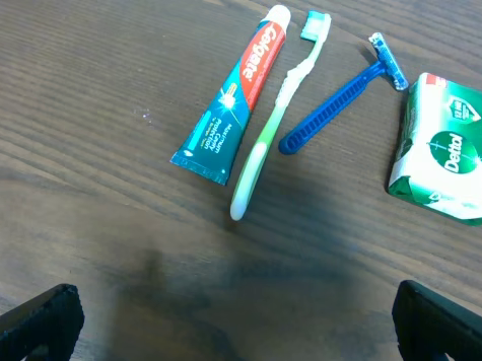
<question>Would the toothbrush @ <319, 21> get closer to the centre if the camera's view shifted left?</question>
<answer>no</answer>
<question>Which piece, left or right, would the red-and-teal toothpaste tube @ <205, 155> land in if the picture were sliced top to bottom at a point between the toothbrush @ <319, 21> and the red-and-teal toothpaste tube @ <205, 155>?</question>
<answer>left</answer>
<question>Which sideways direction, right or left, would bring the gripper nearer to the blue razor @ <386, 66> as the camera sees it?</question>
<answer>right</answer>
<question>Suppose the frame were flipped horizontally; would the blue razor @ <386, 66> then be leftward of the red-and-teal toothpaste tube @ <205, 155>?</question>
<answer>yes</answer>
